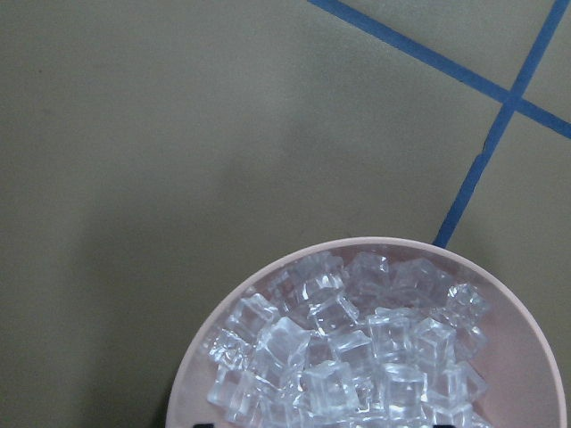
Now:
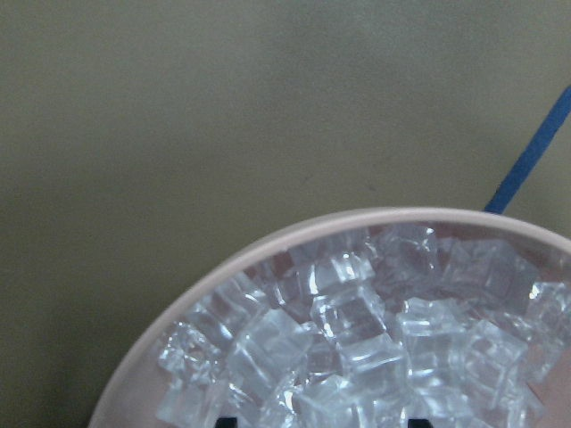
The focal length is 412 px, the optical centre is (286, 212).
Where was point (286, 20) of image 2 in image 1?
[282, 130]
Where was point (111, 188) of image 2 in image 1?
[170, 246]
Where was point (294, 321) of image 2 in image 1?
[299, 326]
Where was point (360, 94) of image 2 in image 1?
[335, 172]
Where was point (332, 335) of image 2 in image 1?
[324, 334]
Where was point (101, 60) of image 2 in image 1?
[164, 163]
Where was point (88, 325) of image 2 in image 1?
[153, 345]
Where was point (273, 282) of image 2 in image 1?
[282, 300]
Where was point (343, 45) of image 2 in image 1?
[320, 142]
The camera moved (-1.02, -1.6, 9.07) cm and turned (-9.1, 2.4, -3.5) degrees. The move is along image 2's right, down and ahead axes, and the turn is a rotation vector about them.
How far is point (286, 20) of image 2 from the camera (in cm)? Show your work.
Same point in image 1: (282, 130)
Lens distortion: small
With the camera's turn undone = (282, 130) rotated by (9.1, -2.4, 3.5) degrees = (271, 58)
Disparity in y = 58 - 20 = 38 px
Pixels from centre = 58 - 212 = -154 px
Depth = (focal length * move down - pixels from centre * move ahead) / disparity = (412 * (-1.6) - (-154) * 9.07) / 38 = (-659.2 - (-1396.78)) / 38 = 737.58 / 38 = 19.4 cm
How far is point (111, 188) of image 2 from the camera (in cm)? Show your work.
Same point in image 1: (170, 246)
Lens distortion: small
With the camera's turn undone = (170, 246) rotated by (9.1, -2.4, 3.5) degrees = (151, 173)
Disparity in x = 151 - 111 = 40 px
Pixels from centre = 151 - 286 = -135 px
Depth = (focal length * move right - pixels from centre * move ahead) / disparity = (412 * (-1.02) - (-135) * 9.07) / 40 = (-420.24 - (-1224.45)) / 40 = 804.21 / 40 = 20.1 cm
